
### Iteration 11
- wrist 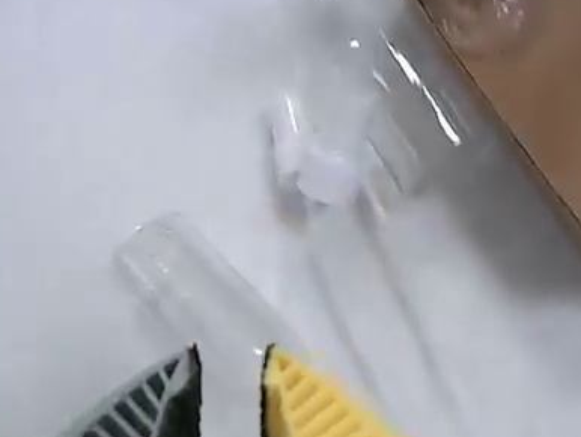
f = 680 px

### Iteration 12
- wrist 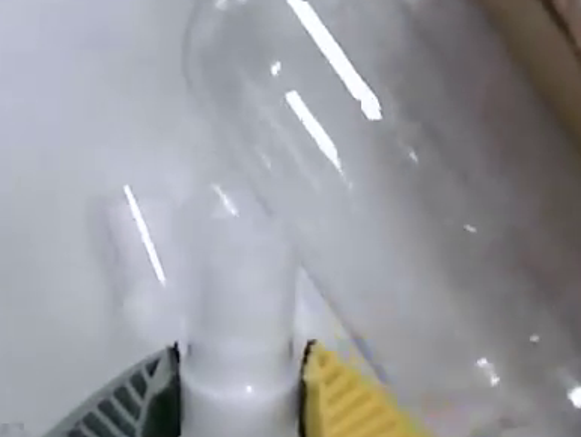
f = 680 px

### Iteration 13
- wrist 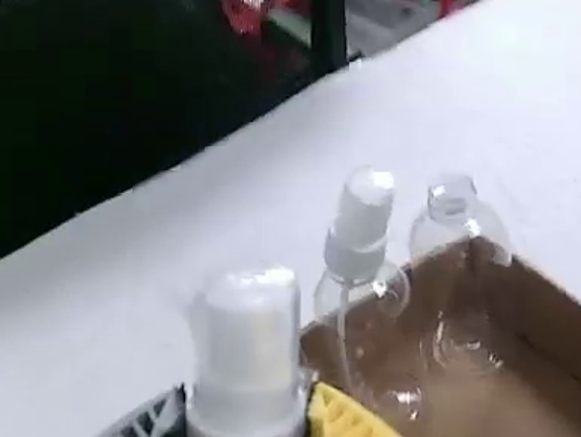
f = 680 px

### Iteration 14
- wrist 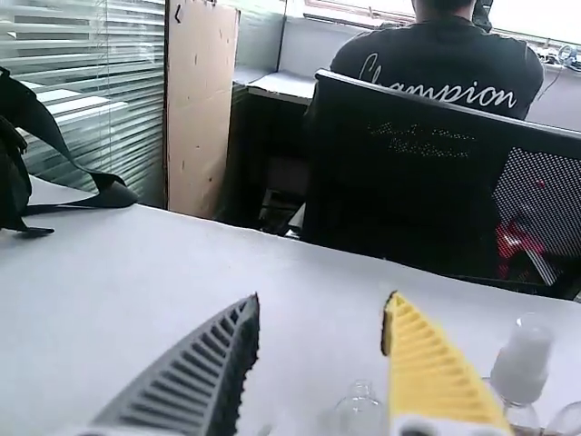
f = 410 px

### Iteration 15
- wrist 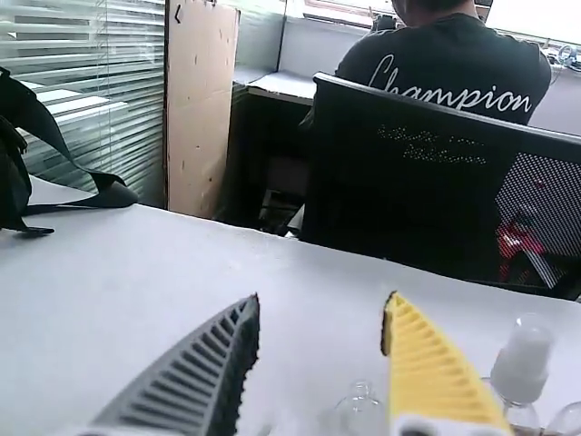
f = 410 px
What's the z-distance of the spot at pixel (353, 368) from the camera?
299 mm
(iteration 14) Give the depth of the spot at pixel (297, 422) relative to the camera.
258 mm
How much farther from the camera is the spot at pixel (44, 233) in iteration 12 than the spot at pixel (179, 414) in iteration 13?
36 mm
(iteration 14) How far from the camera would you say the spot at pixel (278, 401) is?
267 mm
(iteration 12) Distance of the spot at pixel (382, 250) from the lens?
139 mm
